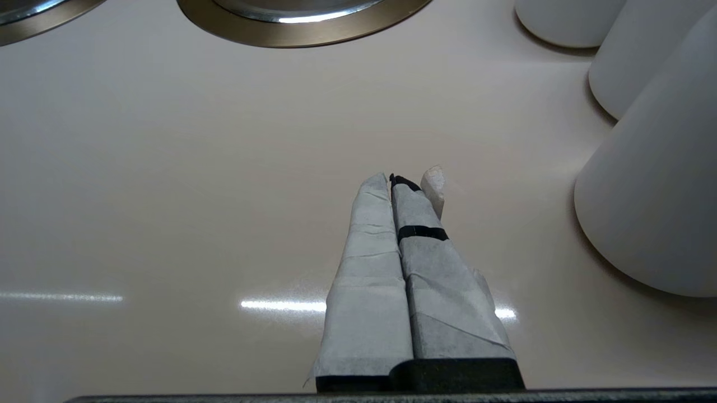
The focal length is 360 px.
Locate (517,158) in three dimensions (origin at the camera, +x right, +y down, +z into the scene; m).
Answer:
(0.109, -0.031, 0.252)

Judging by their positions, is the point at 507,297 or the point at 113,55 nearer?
the point at 507,297

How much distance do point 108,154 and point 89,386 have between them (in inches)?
6.62

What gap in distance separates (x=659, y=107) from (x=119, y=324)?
0.988 feet

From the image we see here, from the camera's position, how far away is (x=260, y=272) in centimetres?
22.3

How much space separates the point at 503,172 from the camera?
24.7cm

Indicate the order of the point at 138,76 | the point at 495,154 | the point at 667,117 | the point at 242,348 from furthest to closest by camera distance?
the point at 138,76 → the point at 495,154 → the point at 242,348 → the point at 667,117

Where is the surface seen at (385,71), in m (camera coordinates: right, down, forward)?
(0.020, -0.110, 0.304)

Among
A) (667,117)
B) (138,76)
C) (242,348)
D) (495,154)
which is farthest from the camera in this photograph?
(138,76)

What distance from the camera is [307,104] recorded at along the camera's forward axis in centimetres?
29.1

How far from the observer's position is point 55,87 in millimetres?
324

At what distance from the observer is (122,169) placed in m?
0.27

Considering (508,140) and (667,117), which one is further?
(508,140)

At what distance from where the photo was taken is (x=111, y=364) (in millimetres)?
202

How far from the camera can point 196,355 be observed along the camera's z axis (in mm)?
201

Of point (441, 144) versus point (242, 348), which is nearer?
point (242, 348)

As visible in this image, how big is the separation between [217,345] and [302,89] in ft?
0.67

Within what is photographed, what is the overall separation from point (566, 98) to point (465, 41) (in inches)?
3.89

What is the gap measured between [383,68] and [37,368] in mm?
308

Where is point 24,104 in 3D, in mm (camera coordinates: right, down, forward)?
(-296, -86, 314)

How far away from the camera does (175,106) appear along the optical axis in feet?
0.99

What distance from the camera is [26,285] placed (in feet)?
0.75

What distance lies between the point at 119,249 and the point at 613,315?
0.30 meters
